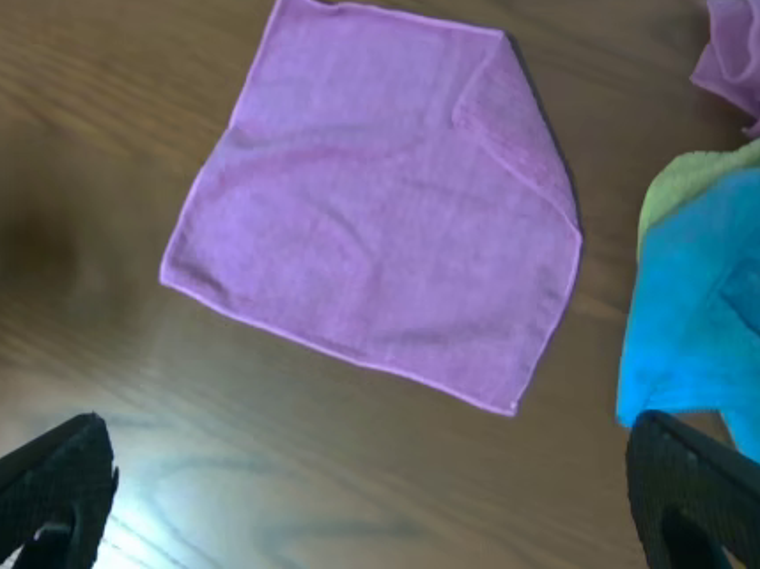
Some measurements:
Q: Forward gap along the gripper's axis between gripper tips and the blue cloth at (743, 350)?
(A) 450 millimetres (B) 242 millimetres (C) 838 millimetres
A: B
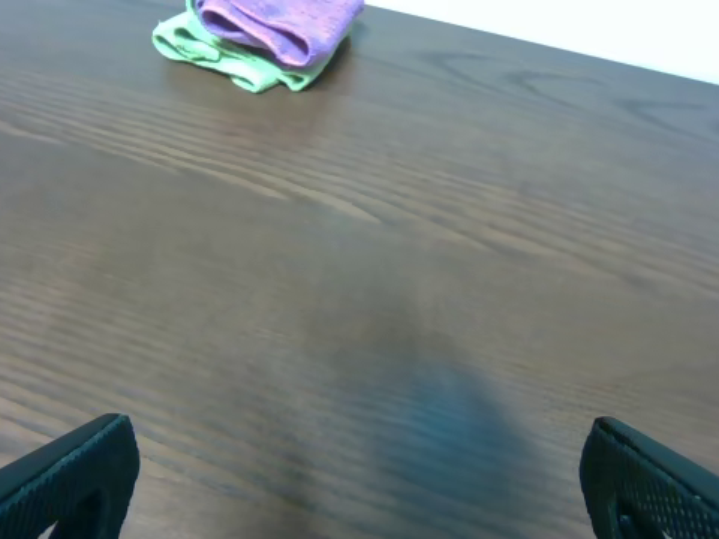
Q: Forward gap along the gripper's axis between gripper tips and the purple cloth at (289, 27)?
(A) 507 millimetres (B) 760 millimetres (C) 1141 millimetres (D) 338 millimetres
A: D
